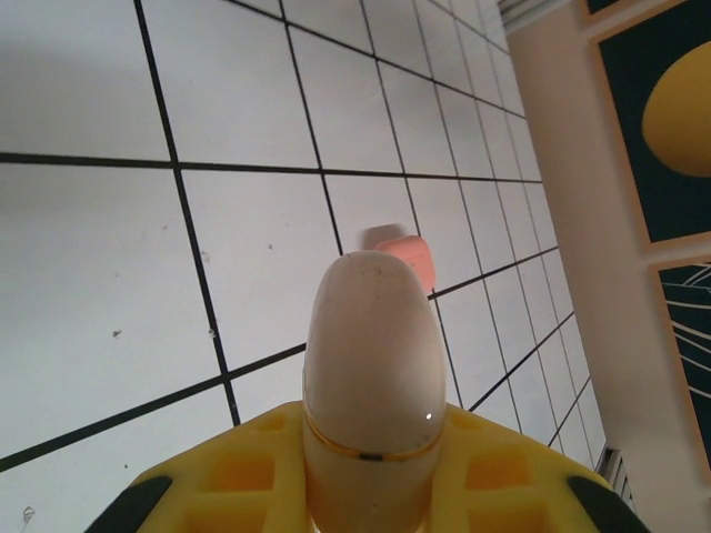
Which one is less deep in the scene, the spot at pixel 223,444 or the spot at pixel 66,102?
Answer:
The spot at pixel 223,444
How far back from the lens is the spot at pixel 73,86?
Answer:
6.9 in
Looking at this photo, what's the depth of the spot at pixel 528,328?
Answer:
19.7 in
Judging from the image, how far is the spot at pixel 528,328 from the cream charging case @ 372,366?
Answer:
19.0 in
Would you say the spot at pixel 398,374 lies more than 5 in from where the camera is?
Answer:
No
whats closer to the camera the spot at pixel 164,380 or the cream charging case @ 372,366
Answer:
The cream charging case @ 372,366
